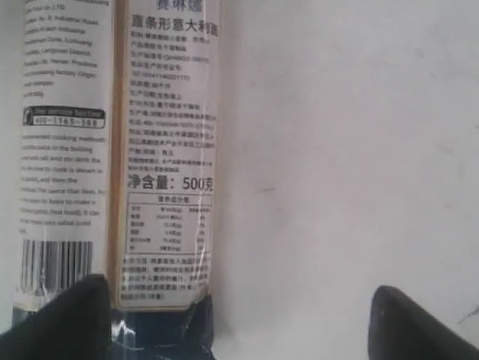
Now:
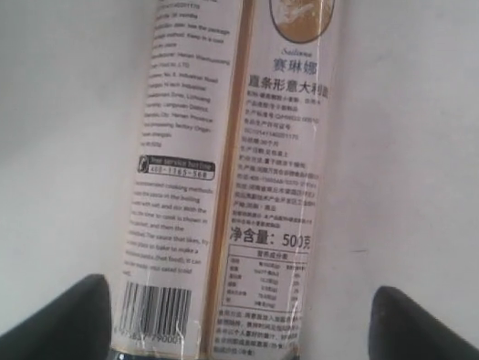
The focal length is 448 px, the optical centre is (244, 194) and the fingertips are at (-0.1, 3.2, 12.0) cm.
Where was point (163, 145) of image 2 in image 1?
[45, 94]
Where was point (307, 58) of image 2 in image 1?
out of view
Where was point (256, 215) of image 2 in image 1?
[154, 160]
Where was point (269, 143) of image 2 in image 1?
[160, 86]
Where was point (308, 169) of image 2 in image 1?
[204, 110]
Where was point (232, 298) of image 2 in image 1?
[135, 245]
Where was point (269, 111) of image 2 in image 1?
[157, 52]
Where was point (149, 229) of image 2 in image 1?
[39, 184]
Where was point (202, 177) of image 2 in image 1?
[91, 126]
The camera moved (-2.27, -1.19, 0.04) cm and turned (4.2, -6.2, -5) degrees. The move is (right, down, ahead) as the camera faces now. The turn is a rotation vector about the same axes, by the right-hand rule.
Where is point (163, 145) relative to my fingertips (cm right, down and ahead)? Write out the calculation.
In image 1: (45, 94)
Lens distortion: small
Corrected for the turn = (45, 94) rotated by (-4.2, 6.2, 5) degrees = (110, 117)
Disparity in x = 110 − 163 = -53 px
Pixels from centre = 110 − 244 = -134 px
Depth = (focal length × move right − pixels from centre × move ahead) / disparity = (448 × (-2.27) − (-134) × 0.04) / (-53) = (-1016.96 − (-5.36)) / (-53) = -1011.6 / (-53) = 19.1 cm
Right of the camera = (x − centre x) × depth / focal length = (163 − 244) × 19.1 / 448 = -3.5 cm
Down from the camera = (y − centre y) × depth / focal length = (145 − 194) × 19.1 / 448 = -2.1 cm
From the fingertips = (right, down, depth) − fingertips = (-3.5, -2.1, 19.1) − (-0.1, 3.2, 12.0) = (-3.4, -5.3, 7.1) cm
Between the fingers? no
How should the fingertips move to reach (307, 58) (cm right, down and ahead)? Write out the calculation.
In image 1: out of view, so can't triangulate
Depth ≈ 20.3 cm
Right of the camera = (x − centre x) × depth / focal length = (307 − 244) × 20.3 / 448 = 2.9 cm
Down from the camera = (y − centre y) × depth / focal length = (58 − 194) × 20.3 / 448 = -6.2 cm
From the fingertips = (right, down, depth) − fingertips = (2.9, -6.2, 20.3) − (-0.1, 3.2, 12.0) = (3.0, -9.4, 8.3) cm
Between the fingers? no
